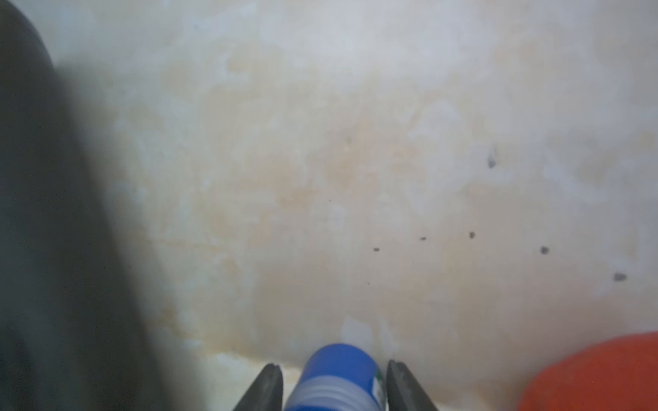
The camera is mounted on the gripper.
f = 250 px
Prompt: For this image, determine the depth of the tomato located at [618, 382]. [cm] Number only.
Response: 6.9

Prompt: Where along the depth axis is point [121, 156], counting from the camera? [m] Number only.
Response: 0.122

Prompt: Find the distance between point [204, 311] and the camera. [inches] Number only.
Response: 4.4

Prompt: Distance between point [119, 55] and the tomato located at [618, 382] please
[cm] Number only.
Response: 22.2

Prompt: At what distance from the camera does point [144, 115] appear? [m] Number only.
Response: 0.120

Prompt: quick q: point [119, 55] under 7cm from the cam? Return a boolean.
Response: false

